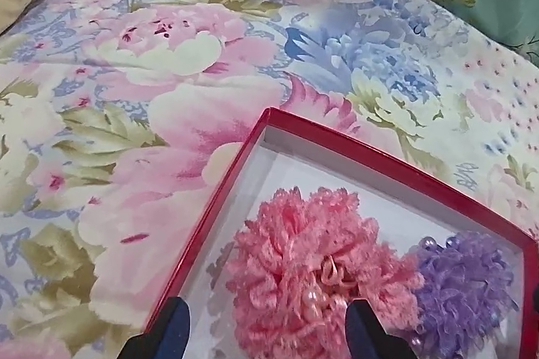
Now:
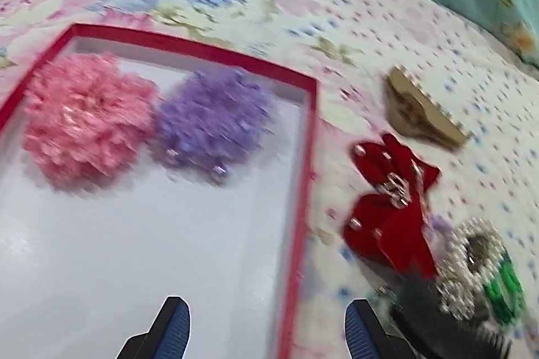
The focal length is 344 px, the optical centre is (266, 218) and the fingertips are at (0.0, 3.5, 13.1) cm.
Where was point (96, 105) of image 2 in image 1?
[351, 290]
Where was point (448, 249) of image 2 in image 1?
out of view
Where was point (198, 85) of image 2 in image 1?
[452, 259]
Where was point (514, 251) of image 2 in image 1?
out of view
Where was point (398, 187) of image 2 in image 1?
out of view
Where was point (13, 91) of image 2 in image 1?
[198, 214]
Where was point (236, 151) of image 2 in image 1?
[477, 341]
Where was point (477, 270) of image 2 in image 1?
out of view
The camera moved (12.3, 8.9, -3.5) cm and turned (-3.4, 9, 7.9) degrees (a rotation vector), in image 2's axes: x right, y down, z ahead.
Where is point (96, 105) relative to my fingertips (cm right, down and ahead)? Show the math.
Same point in image 1: (351, 290)
Lens distortion: too large to triangulate
Depth ≈ 18.8 cm
Right of the camera ≈ -10.6 cm
Down from the camera ≈ -7.0 cm
Offset = (right, down, depth) − fingertips = (-10.6, -7.0, 18.8) − (0.0, 3.5, 13.1) = (-10.6, -10.5, 5.7) cm
If I closed now, would that point be between the fingertips? no
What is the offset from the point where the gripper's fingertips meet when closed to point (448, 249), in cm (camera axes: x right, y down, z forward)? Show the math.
Same point in image 1: out of view, so can't triangulate
Depth ≈ 23.8 cm
Right of the camera ≈ 14.0 cm
Down from the camera ≈ 2.4 cm
Offset = (right, down, depth) − fingertips = (14.0, 2.4, 23.8) − (0.0, 3.5, 13.1) = (14.0, -1.1, 10.7) cm
If I closed now, would that point be between the fingertips? no
